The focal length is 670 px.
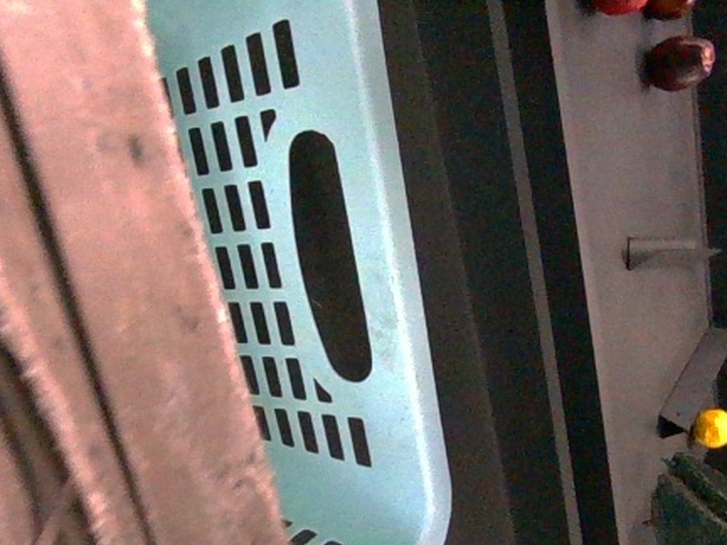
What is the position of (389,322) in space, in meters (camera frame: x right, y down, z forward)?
(0.010, 0.020, 0.274)

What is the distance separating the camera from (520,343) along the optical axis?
25.70 inches

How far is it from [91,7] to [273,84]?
8.91 inches

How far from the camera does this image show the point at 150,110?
0.062m

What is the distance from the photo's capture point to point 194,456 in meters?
0.063

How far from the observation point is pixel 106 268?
6.0 cm

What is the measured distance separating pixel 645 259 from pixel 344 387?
2.956ft

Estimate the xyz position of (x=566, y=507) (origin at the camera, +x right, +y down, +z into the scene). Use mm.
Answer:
(210, 243, 690)

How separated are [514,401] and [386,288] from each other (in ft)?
1.472

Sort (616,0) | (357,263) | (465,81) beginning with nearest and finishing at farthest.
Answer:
(357,263) → (465,81) → (616,0)

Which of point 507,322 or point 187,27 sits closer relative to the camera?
point 187,27

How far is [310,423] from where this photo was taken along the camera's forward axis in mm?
318

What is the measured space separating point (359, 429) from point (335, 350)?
37mm

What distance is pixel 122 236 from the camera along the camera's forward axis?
6.1 cm

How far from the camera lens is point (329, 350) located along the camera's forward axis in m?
0.302

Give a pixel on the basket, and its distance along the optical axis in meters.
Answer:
[335, 121], 0.267 meters

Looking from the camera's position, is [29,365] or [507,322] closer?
[29,365]

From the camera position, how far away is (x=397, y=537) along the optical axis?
11.41 inches
